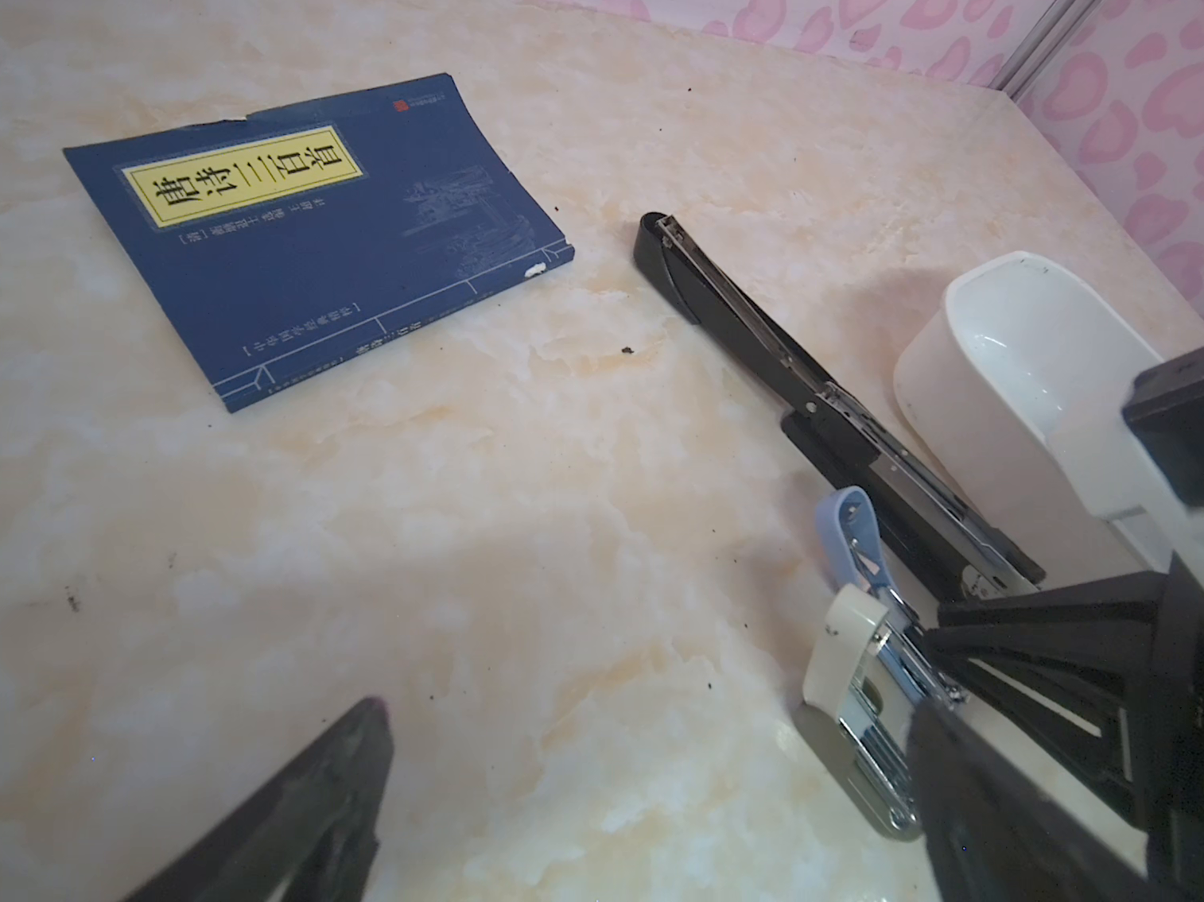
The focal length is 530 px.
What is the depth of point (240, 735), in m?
0.173
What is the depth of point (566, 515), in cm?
24.2
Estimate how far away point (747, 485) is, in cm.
28.0
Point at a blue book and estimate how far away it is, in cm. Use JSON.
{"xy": [316, 224], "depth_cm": 25.8}
